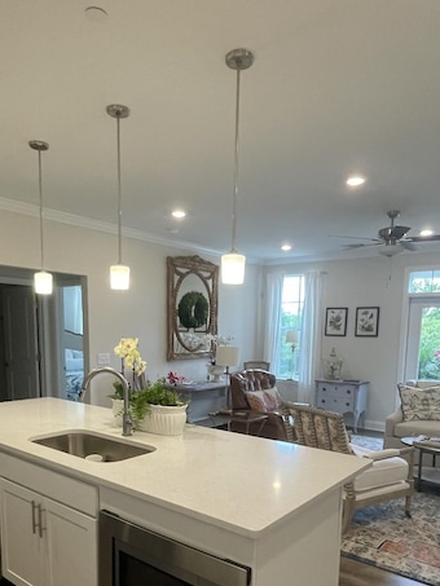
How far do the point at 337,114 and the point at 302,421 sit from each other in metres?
2.02

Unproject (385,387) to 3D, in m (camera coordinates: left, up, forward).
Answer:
(-2.51, -1.51, 6.96)

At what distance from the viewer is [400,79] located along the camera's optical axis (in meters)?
2.59

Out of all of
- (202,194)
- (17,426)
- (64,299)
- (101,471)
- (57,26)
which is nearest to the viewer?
(101,471)

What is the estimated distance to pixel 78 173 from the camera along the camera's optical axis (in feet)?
13.1

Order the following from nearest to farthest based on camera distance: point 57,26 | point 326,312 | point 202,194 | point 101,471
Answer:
1. point 101,471
2. point 57,26
3. point 202,194
4. point 326,312

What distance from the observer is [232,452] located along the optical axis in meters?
2.22

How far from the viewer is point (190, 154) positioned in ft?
11.8

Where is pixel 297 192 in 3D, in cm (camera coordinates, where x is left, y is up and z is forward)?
(-68, 82, 445)

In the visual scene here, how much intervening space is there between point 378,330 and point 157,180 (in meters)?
4.42

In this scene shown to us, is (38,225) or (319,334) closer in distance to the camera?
(38,225)

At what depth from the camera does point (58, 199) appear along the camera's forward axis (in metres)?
4.73

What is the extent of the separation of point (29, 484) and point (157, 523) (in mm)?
926

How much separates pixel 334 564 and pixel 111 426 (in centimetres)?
154

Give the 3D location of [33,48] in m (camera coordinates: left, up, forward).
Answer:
(0.85, 1.04, 2.33)

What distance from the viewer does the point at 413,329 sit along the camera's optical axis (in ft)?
22.6

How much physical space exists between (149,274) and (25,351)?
2.04 meters

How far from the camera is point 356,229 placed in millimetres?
5957

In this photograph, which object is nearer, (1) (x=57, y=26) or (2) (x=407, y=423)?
(1) (x=57, y=26)

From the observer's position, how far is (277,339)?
8132mm

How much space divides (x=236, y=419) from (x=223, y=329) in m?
1.97

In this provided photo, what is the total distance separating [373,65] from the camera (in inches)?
97.3
